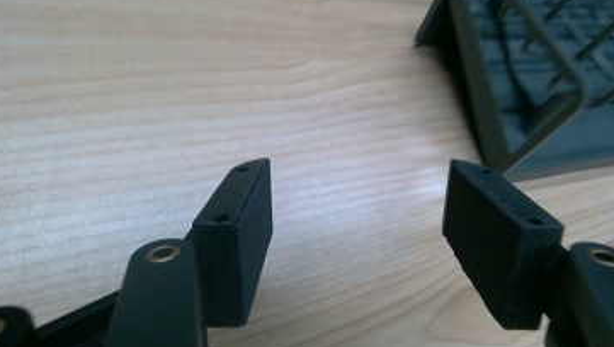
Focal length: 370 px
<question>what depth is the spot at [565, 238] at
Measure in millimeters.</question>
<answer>Around 165 mm.</answer>
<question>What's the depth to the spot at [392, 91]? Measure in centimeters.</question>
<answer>It's roughly 18.9 cm from the lens.</answer>
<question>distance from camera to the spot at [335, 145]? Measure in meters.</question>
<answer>I'd say 0.166 m.</answer>
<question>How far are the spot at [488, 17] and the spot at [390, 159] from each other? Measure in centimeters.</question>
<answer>My estimate is 8.6 cm.</answer>
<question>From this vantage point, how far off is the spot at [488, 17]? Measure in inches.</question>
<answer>That's 6.9 in.</answer>
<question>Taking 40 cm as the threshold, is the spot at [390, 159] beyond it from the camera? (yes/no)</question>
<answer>No.</answer>
